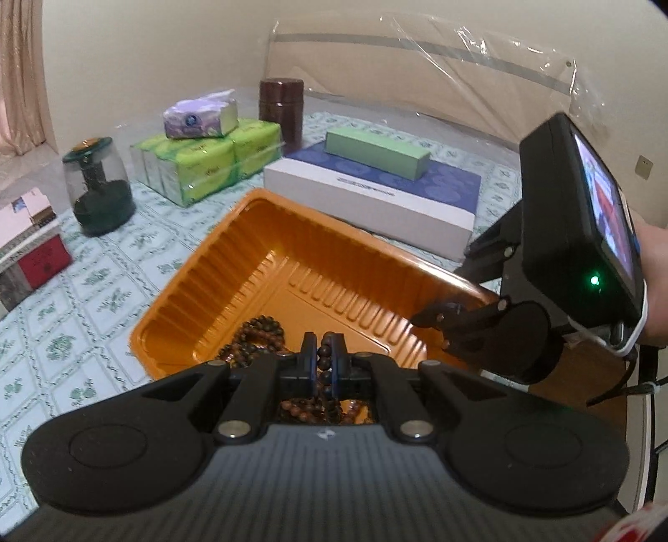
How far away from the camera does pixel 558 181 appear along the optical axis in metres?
0.091

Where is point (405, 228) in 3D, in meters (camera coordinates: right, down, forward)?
(0.115, -0.052, 0.440)

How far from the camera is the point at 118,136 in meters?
0.923

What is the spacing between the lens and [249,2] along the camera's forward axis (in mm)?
1163

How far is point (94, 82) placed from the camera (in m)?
0.809

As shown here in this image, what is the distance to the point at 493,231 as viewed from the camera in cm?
20.3

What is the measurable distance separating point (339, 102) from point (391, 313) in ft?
4.262

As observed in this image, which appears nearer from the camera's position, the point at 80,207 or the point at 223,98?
the point at 80,207

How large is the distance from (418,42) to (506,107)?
1.519 feet

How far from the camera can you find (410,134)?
3.071 ft

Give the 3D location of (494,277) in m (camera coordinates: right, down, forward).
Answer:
(0.119, 0.010, 0.197)

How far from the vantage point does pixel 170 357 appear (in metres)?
0.263

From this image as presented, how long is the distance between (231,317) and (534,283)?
0.910 feet

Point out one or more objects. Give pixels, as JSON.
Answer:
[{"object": "dark bead bracelet", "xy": [324, 367]}]

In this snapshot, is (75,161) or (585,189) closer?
(585,189)

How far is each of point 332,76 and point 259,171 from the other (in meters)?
1.053

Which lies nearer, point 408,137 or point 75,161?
point 75,161

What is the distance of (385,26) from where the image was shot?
42.48 inches
